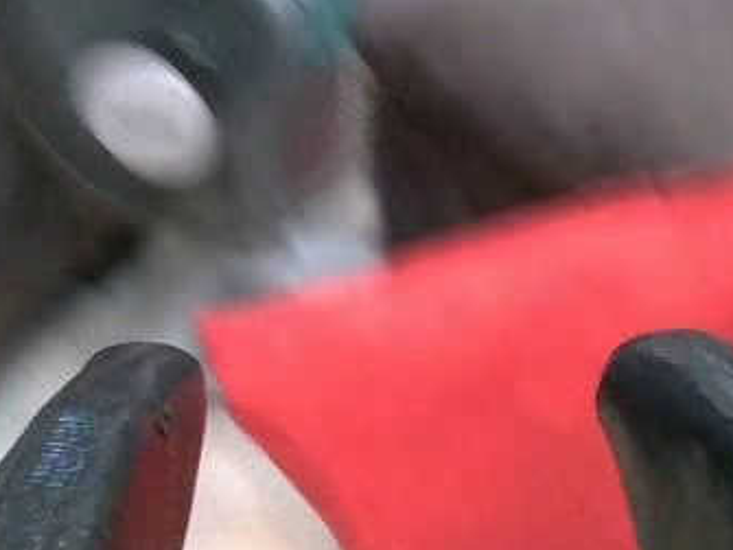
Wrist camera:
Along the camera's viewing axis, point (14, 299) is 88 cm out.
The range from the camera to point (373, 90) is 57 cm.
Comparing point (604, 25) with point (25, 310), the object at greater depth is point (25, 310).
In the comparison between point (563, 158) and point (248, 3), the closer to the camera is point (563, 158).
